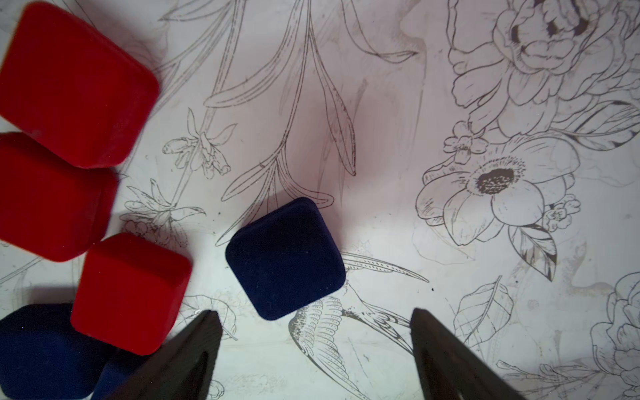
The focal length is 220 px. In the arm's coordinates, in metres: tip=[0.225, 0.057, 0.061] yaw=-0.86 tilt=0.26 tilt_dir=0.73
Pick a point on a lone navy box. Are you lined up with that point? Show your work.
Lone navy box: pixel (286, 257)
Spot straight below the gripper: (316, 278)
Error right in the image ~ -0.017 m
Error up in the image ~ 0.012 m
Image right, in the arm's axes = (cos(yaw), sin(yaw)) = (cos(-0.86), sin(-0.86)) = (0.652, -0.758)
Image up, in the arm's axes = (-sin(yaw), cos(yaw)) = (0.758, 0.652)
Move = error right * image right + error up * image up = -0.017 * (0.652, -0.758) + 0.012 * (0.758, 0.652) = (-0.002, 0.021) m
Goal = tip + move = (0.225, 0.057) + (-0.002, 0.021) = (0.223, 0.078) m
Length of the move = sqrt((-0.002)**2 + 0.021**2) = 0.021 m
Lined up (within 0.02 m)? 0.021 >= 0.02, so no
